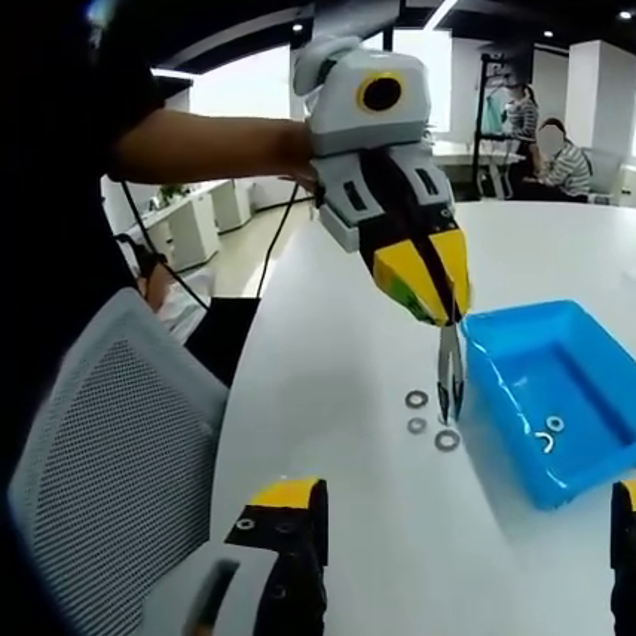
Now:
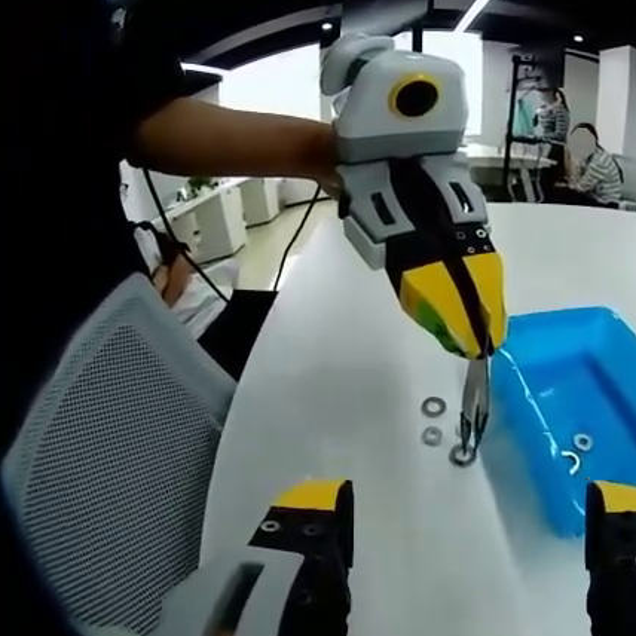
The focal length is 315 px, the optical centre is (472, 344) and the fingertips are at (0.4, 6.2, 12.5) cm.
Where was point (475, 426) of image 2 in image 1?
[453, 395]
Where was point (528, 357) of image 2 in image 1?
[501, 350]
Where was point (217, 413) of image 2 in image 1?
[211, 420]
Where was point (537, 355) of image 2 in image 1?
[509, 348]
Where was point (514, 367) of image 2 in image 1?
[488, 359]
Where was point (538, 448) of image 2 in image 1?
[513, 428]
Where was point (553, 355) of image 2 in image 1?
[524, 347]
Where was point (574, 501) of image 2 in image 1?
[548, 473]
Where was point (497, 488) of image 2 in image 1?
[480, 469]
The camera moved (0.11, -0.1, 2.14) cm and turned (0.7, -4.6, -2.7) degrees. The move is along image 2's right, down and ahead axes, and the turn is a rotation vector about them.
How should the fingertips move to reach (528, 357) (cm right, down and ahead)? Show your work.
Match in image 1: (501, 350)
Lens distortion: small
Without the rotation = (501, 350) rotated by (-0.7, 4.6, 2.7) degrees = (526, 356)
Disparity in x = 526 - 528 = -2 px, too small to triangulate
Depth by eye ≈ 27.3 cm
Right of the camera = (x - centre x) × depth / focal length = (528 - 472) × 27.3 / 315 = 4.9 cm
Down from the camera = (y - centre y) × depth / focal length = (357 - 344) × 27.3 / 315 = 1.1 cm
From the fingertips = (right, down, depth) - fingertips = (4.9, 1.1, 27.3) - (0.4, 6.2, 12.5) = (4.5, -5.1, 14.8) cm
Would closing now pinch that exact spot? no
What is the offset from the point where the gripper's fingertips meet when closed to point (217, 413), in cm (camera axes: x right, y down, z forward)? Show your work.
Match in image 1: (211, 420)
Lens distortion: too large to triangulate
Depth by eye ≈ 21.9 cm
Right of the camera ≈ -24.0 cm
Down from the camera ≈ 6.5 cm
From the fingertips = (right, down, depth) - fingertips = (-24.0, 6.5, 21.9) - (0.4, 6.2, 12.5) = (-24.4, 0.3, 9.4) cm
Would closing now pinch that exact spot? no
